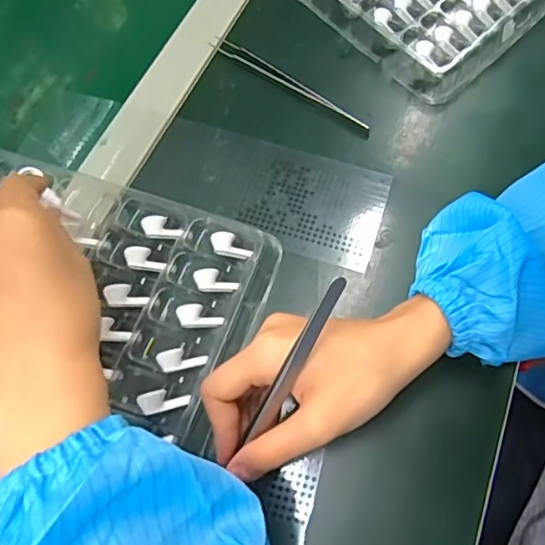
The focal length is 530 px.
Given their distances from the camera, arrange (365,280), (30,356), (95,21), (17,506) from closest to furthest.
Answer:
(17,506), (30,356), (365,280), (95,21)

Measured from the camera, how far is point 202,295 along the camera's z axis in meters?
0.356

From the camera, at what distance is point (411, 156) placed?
1.282 ft

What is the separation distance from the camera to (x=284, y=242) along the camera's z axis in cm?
38.4

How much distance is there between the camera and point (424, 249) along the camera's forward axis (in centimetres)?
33.9

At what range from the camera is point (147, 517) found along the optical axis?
0.801 ft

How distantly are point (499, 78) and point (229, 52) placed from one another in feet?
0.743

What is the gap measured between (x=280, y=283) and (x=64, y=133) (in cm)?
47.7

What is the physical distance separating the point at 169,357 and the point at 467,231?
0.193 m

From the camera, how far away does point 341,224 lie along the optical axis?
15.04 inches

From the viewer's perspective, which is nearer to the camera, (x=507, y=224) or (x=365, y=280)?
(x=507, y=224)

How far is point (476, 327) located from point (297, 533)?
15.4 cm

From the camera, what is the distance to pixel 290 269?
0.380 metres

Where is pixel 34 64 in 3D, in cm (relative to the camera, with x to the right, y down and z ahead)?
(-28.2, -25.5, 67.6)

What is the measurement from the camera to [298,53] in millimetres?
424

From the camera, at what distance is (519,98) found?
0.393 metres

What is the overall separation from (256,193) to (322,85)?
10.4 centimetres

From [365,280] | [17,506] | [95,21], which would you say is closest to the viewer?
[17,506]

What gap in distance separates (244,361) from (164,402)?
0.075m

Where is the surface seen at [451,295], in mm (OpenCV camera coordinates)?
(100, 12, 293)

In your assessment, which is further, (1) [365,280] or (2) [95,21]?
(2) [95,21]

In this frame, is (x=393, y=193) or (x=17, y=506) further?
(x=393, y=193)

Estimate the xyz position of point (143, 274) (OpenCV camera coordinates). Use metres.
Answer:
(-0.081, -0.002, 0.376)
